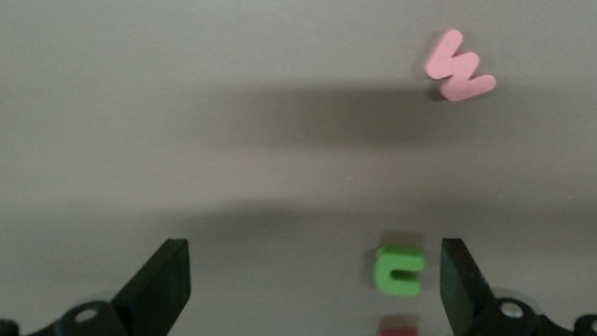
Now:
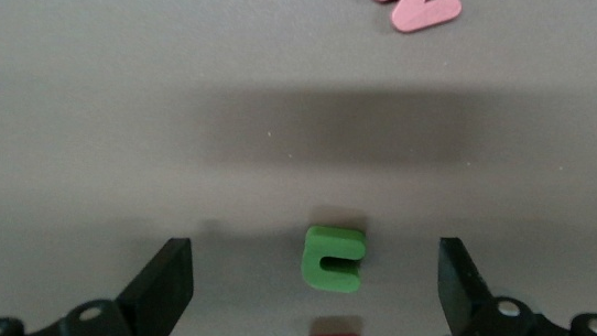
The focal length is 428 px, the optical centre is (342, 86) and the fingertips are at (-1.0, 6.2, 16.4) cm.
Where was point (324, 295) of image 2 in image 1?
[391, 299]
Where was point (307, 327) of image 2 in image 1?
[378, 323]
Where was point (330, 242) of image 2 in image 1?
[398, 259]
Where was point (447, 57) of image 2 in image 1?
[484, 118]
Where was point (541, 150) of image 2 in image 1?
[555, 184]
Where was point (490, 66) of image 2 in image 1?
[517, 124]
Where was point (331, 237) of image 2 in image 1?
[398, 254]
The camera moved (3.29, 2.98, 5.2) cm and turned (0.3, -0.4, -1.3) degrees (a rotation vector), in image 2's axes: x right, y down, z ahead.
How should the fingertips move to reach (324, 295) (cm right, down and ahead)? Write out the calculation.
Match in image 1: (391, 299)
Lens distortion: small
With the camera's turn undone = (391, 299) rotated by (-0.3, 0.4, 1.3) degrees = (389, 303)
Disparity in x = 389 - 324 = 65 px
Pixels from centre = 389 - 342 = 47 px
Depth = (focal length · move right - pixels from centre · move ahead) / disparity = (428 · 3.29 - 47 · 5.2) / 65 = (1408.12 - 244.4) / 65 = 1163.72 / 65 = 17.9 cm
Right of the camera = (x - centre x) · depth / focal length = (324 - 342) · 17.9 / 428 = -0.8 cm
Down from the camera = (y - centre y) · depth / focal length = (295 - 86) · 17.9 / 428 = 8.7 cm
Offset = (right, down, depth) - fingertips = (-0.8, 8.7, 17.9) - (-1.0, 6.2, 16.4) = (0.2, 2.5, 1.5) cm
Is that point where the fingertips would close? no
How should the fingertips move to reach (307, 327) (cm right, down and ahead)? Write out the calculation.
Match in image 1: (378, 323)
Lens distortion: small
With the camera's turn undone = (378, 323) rotated by (-0.3, 0.4, 1.3) degrees = (376, 327)
Disparity in x = 376 - 307 = 69 px
Pixels from centre = 376 - 342 = 34 px
Depth = (focal length · move right - pixels from centre · move ahead) / disparity = (428 · 3.29 - 34 · 5.2) / 69 = (1408.12 - 176.8) / 69 = 1231.32 / 69 = 17.8 cm
Right of the camera = (x - centre x) · depth / focal length = (307 - 342) · 17.8 / 428 = -1.5 cm
Down from the camera = (y - centre y) · depth / focal length = (327 - 86) · 17.8 / 428 = 10.0 cm
Offset = (right, down, depth) - fingertips = (-1.5, 10.0, 17.8) - (-1.0, 6.2, 16.4) = (-0.5, 3.8, 1.4) cm
Is that point where the fingertips would close? no
